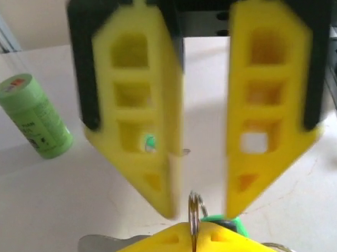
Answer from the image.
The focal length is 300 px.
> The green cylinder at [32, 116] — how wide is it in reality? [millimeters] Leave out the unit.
50
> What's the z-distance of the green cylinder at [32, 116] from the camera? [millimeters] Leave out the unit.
363
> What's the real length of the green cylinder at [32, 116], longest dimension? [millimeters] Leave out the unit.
115
